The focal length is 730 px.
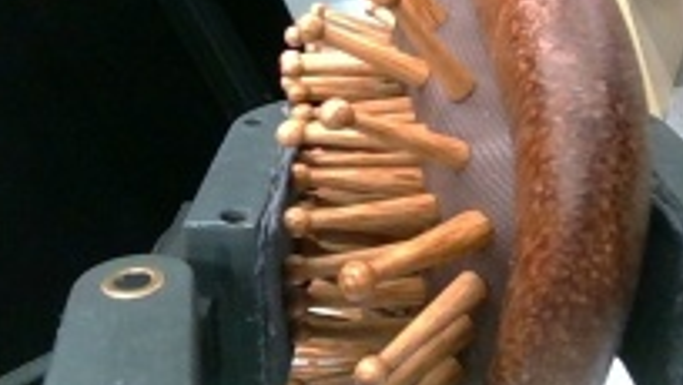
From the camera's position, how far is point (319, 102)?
0.358 ft

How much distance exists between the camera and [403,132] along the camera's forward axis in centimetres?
9.0

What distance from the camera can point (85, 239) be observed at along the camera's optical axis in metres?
1.487

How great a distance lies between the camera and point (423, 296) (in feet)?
0.299

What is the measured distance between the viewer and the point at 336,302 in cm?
9.2

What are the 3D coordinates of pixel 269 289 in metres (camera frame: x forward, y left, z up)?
(0.087, 0.008, -0.011)

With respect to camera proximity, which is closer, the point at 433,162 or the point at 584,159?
the point at 584,159

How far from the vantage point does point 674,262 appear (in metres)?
0.083

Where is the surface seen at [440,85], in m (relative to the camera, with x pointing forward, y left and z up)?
(0.092, -0.013, 0.014)

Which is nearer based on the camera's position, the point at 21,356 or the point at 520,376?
the point at 520,376

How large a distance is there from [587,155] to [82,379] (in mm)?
50

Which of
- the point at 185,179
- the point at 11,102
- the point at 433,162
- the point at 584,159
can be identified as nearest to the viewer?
the point at 584,159

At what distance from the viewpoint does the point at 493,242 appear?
0.082 metres

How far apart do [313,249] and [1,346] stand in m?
1.448

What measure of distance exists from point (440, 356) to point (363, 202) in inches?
0.83

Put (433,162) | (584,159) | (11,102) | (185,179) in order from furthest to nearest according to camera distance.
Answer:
(185,179) → (11,102) → (433,162) → (584,159)

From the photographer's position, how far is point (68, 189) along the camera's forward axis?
4.752 ft

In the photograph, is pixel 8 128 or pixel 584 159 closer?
pixel 584 159

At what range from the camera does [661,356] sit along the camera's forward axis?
0.087 meters

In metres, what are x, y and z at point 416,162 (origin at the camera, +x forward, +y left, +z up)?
(0.095, -0.010, 0.004)

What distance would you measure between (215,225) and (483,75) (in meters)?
0.037

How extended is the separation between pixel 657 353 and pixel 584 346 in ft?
0.070
